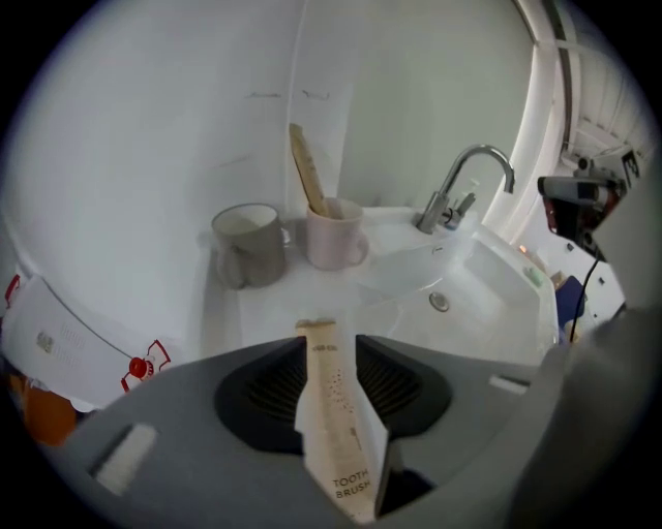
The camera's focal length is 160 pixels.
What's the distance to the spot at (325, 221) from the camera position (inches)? 7.6
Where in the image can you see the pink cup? (333, 236)
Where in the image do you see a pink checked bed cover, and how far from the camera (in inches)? No pink checked bed cover visible.
